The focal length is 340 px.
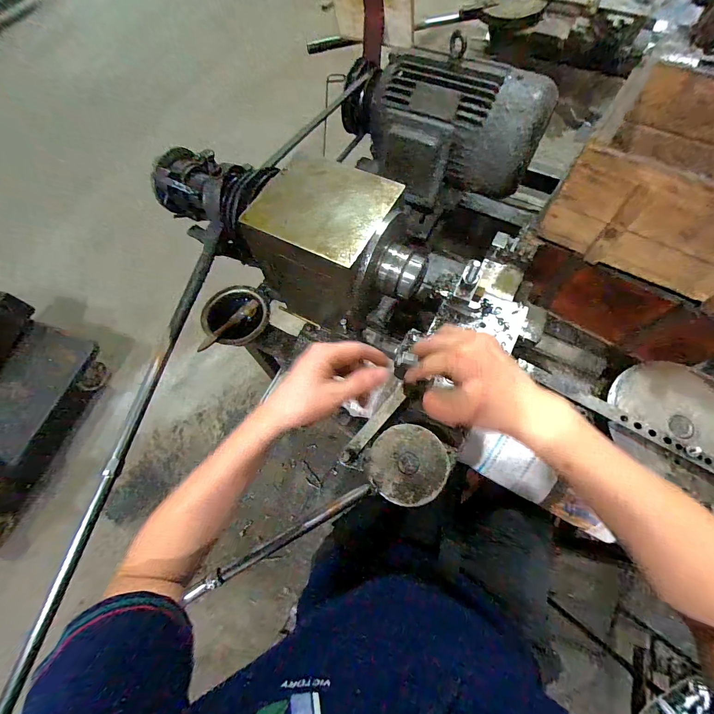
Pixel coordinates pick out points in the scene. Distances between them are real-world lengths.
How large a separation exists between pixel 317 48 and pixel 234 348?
43.16 inches

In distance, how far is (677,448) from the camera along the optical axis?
1.432 feet

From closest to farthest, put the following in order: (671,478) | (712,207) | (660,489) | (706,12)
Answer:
(660,489), (712,207), (671,478), (706,12)

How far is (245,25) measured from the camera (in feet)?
2.48

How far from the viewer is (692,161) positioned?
53.6 cm

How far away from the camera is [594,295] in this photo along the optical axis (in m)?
0.60

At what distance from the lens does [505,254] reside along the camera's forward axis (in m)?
0.55

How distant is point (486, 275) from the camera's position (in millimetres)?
549

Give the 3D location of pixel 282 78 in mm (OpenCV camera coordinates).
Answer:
(-190, -709, 855)

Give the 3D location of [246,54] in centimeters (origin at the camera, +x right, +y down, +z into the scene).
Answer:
(-25.6, -70.0, 77.8)

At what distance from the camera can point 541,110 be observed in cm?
54.9

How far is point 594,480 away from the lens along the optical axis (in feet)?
0.84

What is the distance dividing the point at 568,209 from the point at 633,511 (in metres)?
0.43

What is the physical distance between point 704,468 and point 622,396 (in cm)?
12.0

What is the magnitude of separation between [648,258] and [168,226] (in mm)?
765

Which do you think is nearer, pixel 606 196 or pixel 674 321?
pixel 606 196

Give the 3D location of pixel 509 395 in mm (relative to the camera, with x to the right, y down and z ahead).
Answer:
(120, 30, 265)

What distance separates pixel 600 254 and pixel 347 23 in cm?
84.4

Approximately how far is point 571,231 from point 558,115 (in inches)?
26.59

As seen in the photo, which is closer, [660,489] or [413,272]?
[660,489]

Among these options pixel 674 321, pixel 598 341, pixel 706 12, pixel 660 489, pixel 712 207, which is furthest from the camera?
pixel 706 12

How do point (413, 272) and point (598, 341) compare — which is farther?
point (598, 341)

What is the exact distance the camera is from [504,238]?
0.55 metres
